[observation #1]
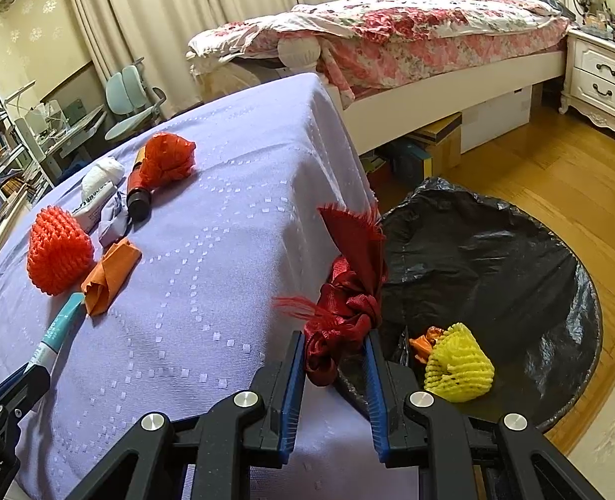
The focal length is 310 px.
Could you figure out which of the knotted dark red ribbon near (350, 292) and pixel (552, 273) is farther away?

pixel (552, 273)

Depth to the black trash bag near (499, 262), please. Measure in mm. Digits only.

295

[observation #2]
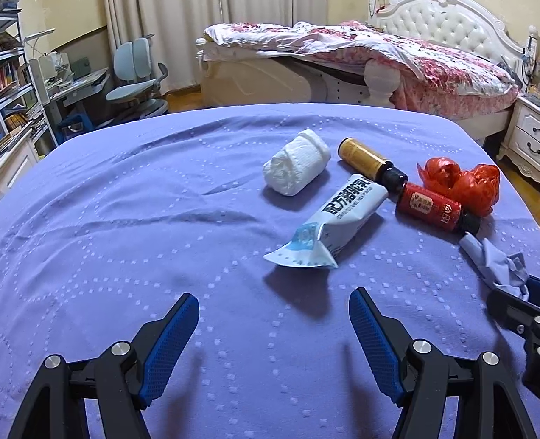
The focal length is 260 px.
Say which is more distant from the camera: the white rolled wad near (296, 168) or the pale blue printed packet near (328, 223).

white rolled wad

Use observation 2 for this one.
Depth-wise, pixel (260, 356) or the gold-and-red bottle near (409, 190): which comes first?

pixel (260, 356)

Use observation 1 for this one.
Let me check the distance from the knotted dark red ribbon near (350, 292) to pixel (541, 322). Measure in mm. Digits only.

240

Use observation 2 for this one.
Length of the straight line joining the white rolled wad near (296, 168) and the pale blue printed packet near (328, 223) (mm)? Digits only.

60

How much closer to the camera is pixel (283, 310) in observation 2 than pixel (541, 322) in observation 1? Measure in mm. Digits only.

93

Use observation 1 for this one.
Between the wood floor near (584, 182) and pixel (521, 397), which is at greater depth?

wood floor near (584, 182)

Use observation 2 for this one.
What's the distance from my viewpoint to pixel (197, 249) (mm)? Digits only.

175

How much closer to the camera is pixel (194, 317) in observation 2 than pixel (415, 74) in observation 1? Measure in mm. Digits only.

644

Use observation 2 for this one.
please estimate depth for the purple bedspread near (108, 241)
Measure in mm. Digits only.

184

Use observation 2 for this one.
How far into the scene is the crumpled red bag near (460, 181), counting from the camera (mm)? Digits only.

162

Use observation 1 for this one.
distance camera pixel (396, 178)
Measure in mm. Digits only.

1104

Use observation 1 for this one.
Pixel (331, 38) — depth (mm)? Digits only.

569

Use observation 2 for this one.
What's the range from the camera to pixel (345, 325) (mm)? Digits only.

128

